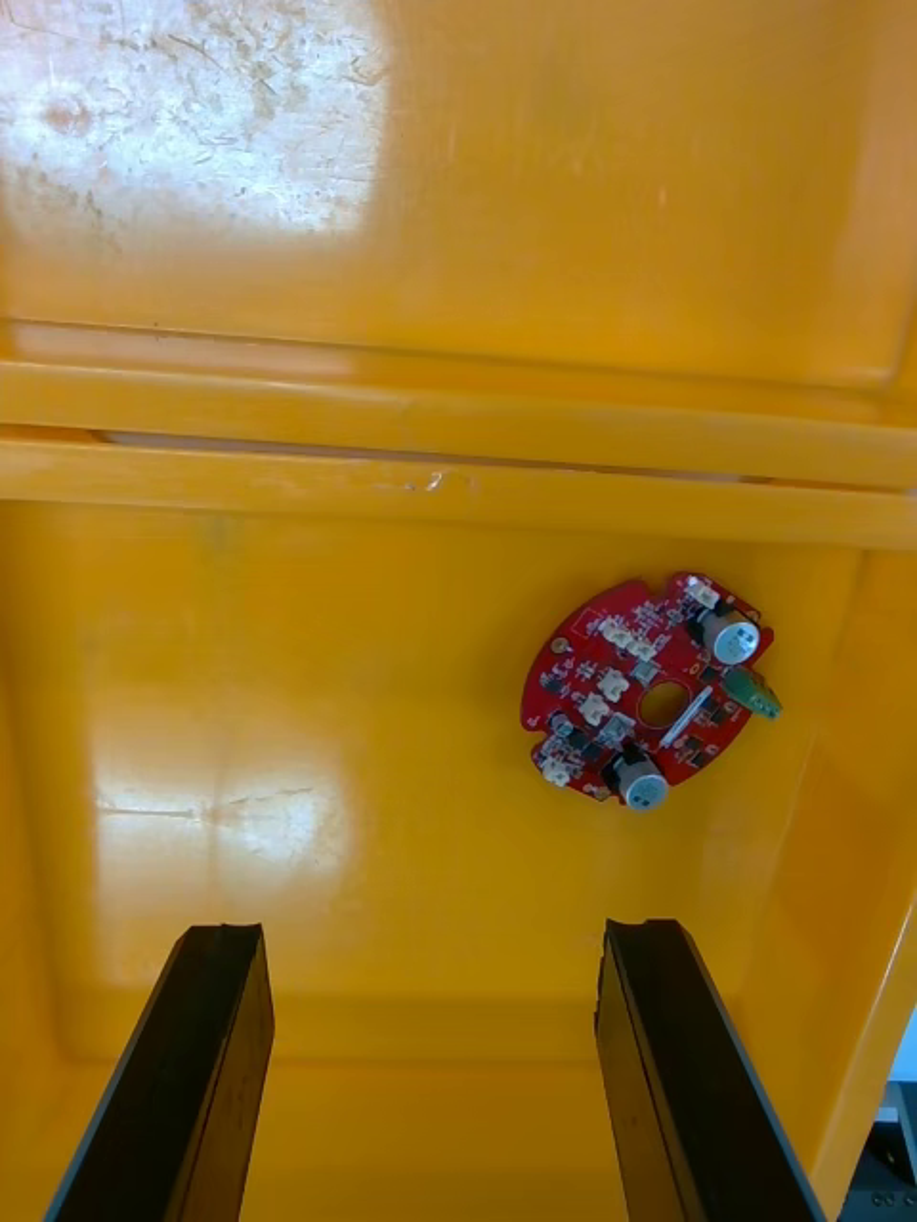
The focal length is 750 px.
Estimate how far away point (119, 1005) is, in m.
0.321
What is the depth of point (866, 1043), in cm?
25.6
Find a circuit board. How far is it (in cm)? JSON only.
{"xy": [593, 690], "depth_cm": 26.0}
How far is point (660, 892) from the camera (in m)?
0.311
